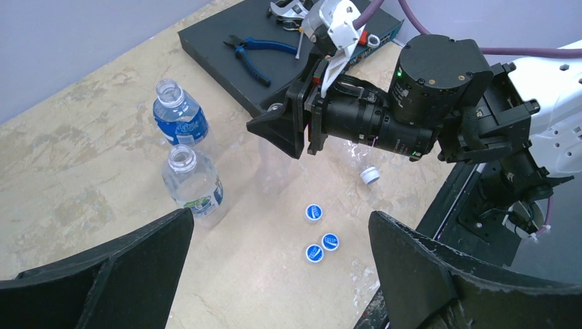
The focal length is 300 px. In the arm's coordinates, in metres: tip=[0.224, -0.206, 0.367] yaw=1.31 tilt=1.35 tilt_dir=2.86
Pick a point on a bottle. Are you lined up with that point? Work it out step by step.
Bottle: pixel (193, 183)
Spot straight below the gripper: (271, 292)
Offset right in the picture: about -0.102 m
Offset up in the picture: about 0.106 m
Picture right, in the arm's axes = (cos(yaw), sin(yaw)) = (cos(1.31), sin(1.31)) = (0.258, 0.966)
Picture up, in the arm's axes = (-sin(yaw), cos(yaw)) = (-0.966, 0.258)
Move = offset right * picture right + offset up * picture up = -0.102 * (0.258, 0.966) + 0.106 * (-0.966, 0.258) = (-0.129, -0.071) m
Target = tip + move = (0.224, -0.206) + (-0.129, -0.071) = (0.095, -0.277) m
Distance to move = sqrt((-0.129)^2 + (-0.071)^2) = 0.147 m
Lined up (within 0.02 m)? 0.147 >= 0.02, so no
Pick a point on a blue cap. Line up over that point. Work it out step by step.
Blue cap: pixel (313, 251)
Spot straight below the gripper: (271, 292)
Offset right in the picture: about 0.067 m
Offset up in the picture: about 0.061 m
Picture right, in the arm's axes = (cos(yaw), sin(yaw)) = (cos(1.31), sin(1.31)) = (0.258, 0.966)
Picture up, in the arm's axes = (-sin(yaw), cos(yaw)) = (-0.966, 0.258)
Move = offset right * picture right + offset up * picture up = 0.067 * (0.258, 0.966) + 0.061 * (-0.966, 0.258) = (-0.042, 0.080) m
Target = tip + move = (0.224, -0.206) + (-0.042, 0.080) = (0.182, -0.126) m
Distance to move = sqrt((-0.042)^2 + 0.080^2) = 0.090 m
Already lined up (within 0.02 m)? 0.090 >= 0.02, so no
